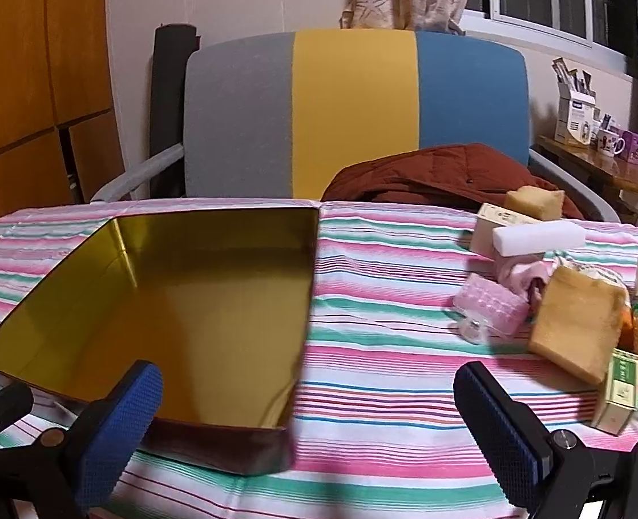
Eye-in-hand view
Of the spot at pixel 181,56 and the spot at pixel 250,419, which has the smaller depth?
the spot at pixel 250,419
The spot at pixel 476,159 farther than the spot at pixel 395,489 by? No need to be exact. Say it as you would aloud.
thirty-seven centimetres
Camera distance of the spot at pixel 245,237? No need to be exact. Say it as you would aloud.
thirty-nine centimetres
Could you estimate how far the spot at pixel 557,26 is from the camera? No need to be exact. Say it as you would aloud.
ninety-six centimetres
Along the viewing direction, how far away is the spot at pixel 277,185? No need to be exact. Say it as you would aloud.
one hundred four centimetres
